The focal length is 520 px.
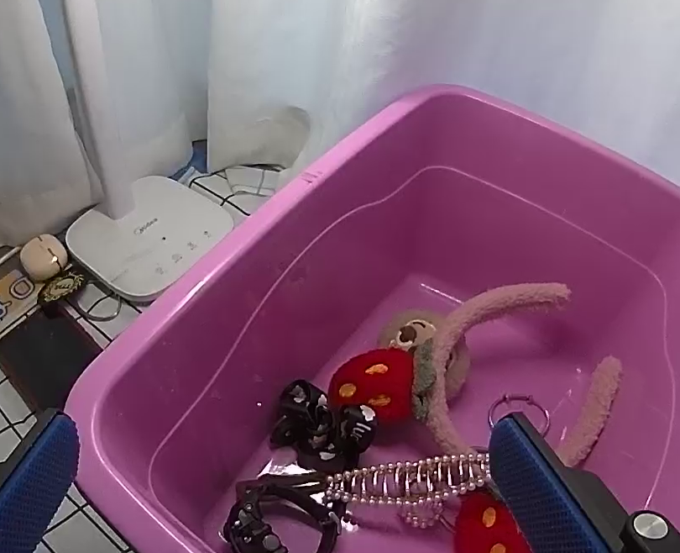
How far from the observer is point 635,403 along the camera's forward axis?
11.57 inches

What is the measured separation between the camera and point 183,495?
0.867ft

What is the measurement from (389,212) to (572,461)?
22.5 centimetres

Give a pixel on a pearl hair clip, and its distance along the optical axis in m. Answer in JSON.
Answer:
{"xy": [411, 477], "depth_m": 0.316}

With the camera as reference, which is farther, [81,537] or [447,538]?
[447,538]

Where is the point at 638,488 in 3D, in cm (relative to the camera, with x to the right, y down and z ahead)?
(16.1, 11.1, 22.4)

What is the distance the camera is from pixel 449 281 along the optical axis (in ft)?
1.50

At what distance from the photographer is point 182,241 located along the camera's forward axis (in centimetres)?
46.9

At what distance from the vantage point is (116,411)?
0.19 m

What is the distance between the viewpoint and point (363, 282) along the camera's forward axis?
390mm

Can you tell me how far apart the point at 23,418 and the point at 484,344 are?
15.29 inches

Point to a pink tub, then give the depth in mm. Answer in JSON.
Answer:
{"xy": [200, 296], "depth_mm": 218}

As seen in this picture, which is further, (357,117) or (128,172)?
(128,172)

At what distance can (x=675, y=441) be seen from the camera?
0.21 metres

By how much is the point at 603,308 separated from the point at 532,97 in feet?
0.58

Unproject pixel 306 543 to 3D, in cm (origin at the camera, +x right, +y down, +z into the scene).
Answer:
(-1.9, 17.8, 31.2)

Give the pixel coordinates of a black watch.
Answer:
(279, 534)

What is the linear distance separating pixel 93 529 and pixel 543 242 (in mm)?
395

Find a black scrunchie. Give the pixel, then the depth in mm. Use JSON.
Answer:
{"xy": [323, 425], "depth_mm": 335}

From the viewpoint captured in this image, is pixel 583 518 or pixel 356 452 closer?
pixel 583 518

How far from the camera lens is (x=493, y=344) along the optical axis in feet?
1.42
